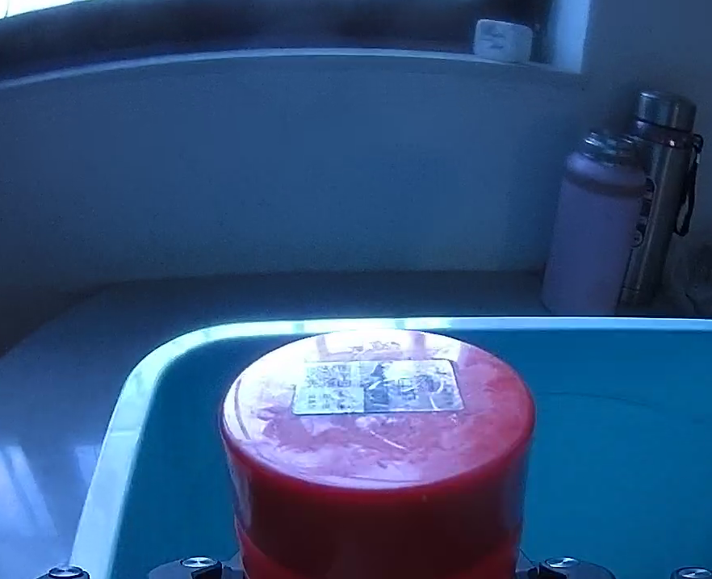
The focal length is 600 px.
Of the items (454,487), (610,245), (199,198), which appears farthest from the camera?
(199,198)

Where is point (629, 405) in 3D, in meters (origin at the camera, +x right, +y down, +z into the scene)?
(0.114, 0.046, 0.232)

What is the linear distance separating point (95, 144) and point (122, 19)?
0.616 feet

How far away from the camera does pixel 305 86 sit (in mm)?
555

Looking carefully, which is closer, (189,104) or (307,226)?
(189,104)

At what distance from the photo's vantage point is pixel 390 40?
65.9 centimetres

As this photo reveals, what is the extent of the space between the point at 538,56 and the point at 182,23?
39.7cm

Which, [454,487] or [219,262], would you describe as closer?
[454,487]

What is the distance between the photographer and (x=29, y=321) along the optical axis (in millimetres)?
635

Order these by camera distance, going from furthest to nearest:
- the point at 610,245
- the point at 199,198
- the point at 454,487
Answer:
the point at 199,198
the point at 610,245
the point at 454,487

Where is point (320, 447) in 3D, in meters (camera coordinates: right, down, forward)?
(-0.005, 0.020, 0.077)

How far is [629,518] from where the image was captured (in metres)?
0.255

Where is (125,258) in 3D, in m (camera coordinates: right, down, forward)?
(-0.245, -0.040, 0.616)

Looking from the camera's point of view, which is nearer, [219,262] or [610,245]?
[610,245]

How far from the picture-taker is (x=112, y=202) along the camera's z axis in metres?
0.587

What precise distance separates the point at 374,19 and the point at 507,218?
0.276 meters

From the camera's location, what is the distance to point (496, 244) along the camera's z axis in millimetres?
642

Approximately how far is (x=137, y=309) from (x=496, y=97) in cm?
41.0

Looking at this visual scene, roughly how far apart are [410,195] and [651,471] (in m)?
0.415

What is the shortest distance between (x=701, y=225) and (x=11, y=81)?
30.50 inches

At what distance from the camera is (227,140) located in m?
0.572

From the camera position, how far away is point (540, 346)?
22.0cm

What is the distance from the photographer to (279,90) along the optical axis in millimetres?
555
